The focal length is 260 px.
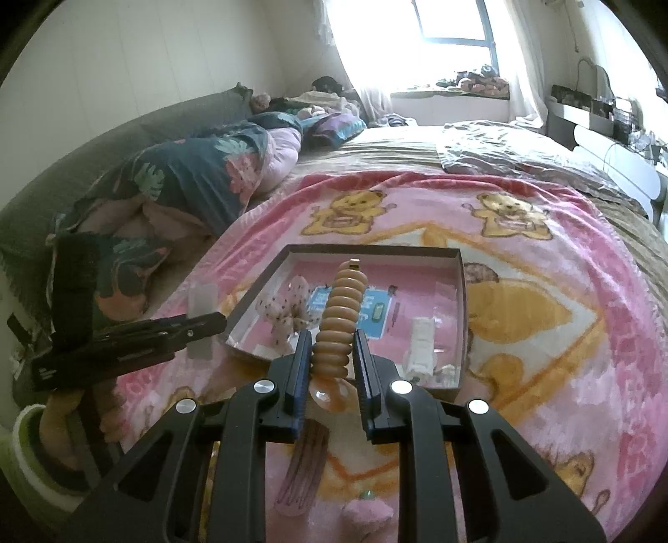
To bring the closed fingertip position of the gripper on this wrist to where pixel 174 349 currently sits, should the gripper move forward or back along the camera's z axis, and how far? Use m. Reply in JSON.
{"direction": "forward", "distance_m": 0.021}

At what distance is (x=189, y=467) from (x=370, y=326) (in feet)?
0.96

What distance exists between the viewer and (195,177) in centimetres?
51.9

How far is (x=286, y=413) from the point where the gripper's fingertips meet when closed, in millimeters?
64

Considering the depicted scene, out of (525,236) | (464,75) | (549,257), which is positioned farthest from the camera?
(464,75)

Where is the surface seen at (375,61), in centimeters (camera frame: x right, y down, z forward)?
(45.8, -219.7, 193.7)

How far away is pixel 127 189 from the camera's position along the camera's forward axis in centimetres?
46.7

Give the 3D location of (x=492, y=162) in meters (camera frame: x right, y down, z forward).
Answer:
(0.521, -0.363, 0.654)

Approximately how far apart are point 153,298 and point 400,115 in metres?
2.56

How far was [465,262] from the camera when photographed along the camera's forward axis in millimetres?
377

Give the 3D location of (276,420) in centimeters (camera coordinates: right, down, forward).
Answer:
(-1.5, 4.1, 6.3)

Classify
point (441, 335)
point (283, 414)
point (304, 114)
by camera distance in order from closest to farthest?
1. point (283, 414)
2. point (441, 335)
3. point (304, 114)

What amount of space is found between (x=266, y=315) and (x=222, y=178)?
0.43 meters

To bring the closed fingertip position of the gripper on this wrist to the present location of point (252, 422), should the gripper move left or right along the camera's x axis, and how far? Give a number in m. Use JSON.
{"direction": "left", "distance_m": 0.022}

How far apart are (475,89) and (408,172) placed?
7.559 feet

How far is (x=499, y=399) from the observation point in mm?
204

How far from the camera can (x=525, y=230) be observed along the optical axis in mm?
395

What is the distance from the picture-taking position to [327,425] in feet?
0.76

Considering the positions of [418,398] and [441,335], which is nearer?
[418,398]

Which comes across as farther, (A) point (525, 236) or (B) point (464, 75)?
(B) point (464, 75)

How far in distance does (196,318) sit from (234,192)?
19.74 inches

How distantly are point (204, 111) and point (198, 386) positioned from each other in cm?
188.8

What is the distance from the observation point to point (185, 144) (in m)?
0.53

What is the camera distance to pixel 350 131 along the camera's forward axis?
1.31 metres

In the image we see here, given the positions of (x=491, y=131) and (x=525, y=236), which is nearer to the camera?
(x=525, y=236)

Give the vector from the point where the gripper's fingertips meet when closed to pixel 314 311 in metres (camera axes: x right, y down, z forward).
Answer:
(-0.023, 0.013, 0.214)

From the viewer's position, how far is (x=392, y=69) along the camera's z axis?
2086 mm
